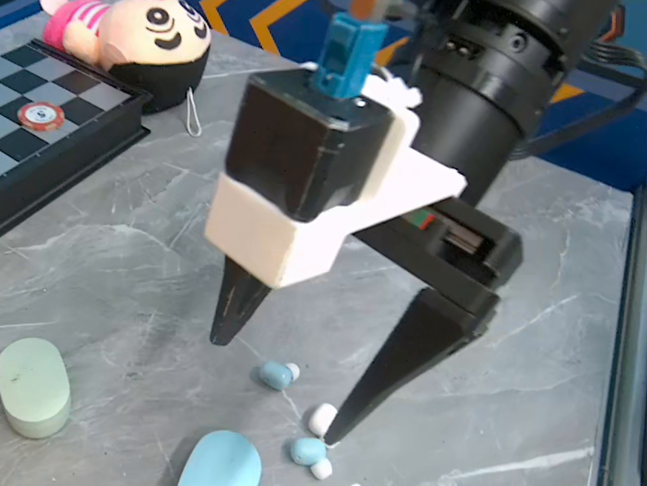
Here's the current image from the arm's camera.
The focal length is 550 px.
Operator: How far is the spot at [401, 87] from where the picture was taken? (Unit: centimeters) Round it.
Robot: 18cm
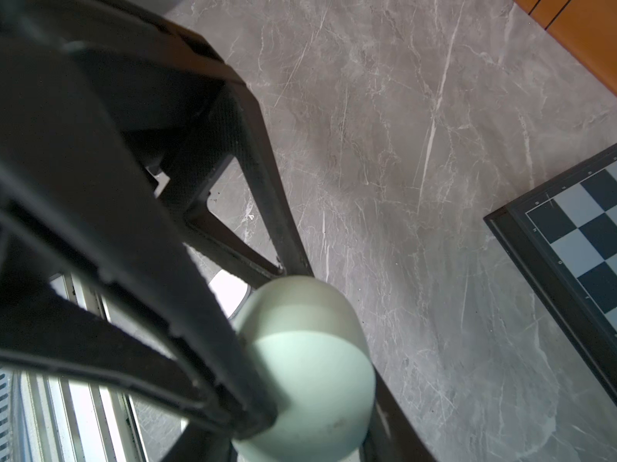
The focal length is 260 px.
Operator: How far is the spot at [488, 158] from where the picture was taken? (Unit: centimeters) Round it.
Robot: 34cm
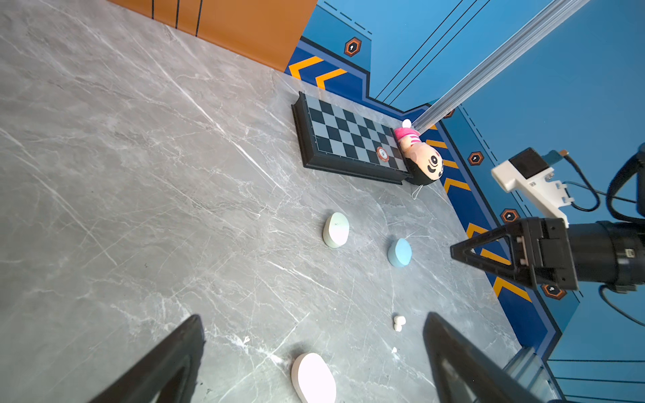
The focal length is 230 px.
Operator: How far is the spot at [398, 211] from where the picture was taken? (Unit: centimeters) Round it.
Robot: 55cm
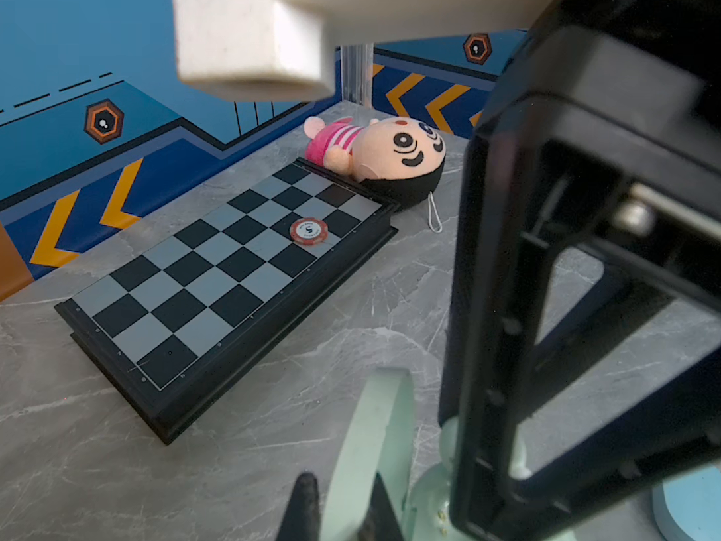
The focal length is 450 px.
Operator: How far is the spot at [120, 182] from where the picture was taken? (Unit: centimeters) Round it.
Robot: 53cm
